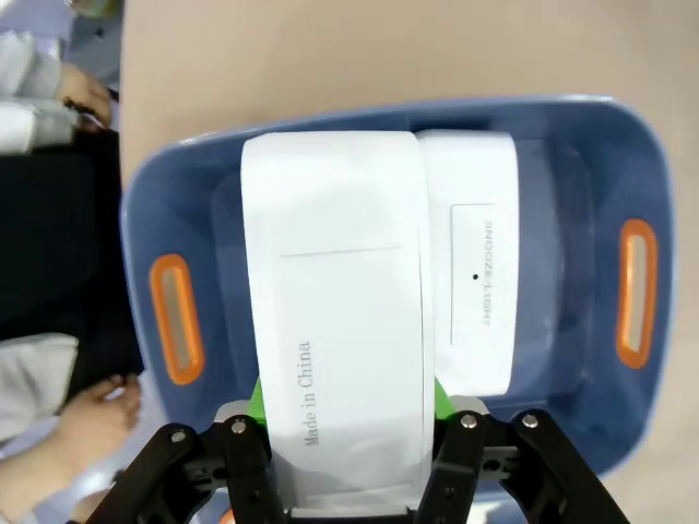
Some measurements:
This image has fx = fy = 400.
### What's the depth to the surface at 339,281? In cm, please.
Approximately 10.4 centimetres.

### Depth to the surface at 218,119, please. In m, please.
Approximately 0.271 metres.

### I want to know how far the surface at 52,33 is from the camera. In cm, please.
Approximately 119.0 centimetres.

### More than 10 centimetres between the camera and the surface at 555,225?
Yep.

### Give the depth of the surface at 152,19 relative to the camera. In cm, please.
Approximately 26.6 centimetres.

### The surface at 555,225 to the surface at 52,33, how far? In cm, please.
Approximately 203.9 centimetres.

